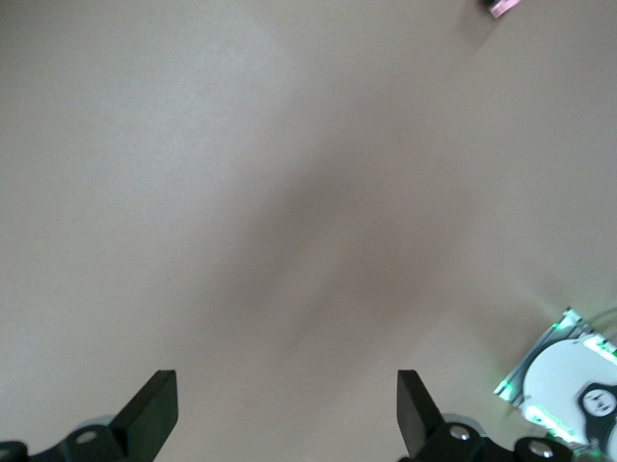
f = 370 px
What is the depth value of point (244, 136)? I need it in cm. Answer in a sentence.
It's about 46.0 cm away.
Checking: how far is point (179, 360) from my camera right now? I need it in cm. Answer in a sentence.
It's 50.6 cm away.
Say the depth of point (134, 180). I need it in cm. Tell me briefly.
Roughly 44.4 cm from the viewpoint.
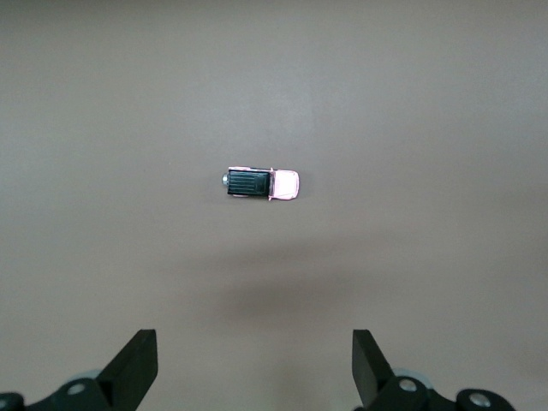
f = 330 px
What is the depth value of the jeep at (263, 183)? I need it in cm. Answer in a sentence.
It's about 56.7 cm away.
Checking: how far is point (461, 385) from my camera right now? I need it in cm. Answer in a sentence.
It's 65.5 cm away.
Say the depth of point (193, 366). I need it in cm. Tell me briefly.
Roughly 65.4 cm from the viewpoint.
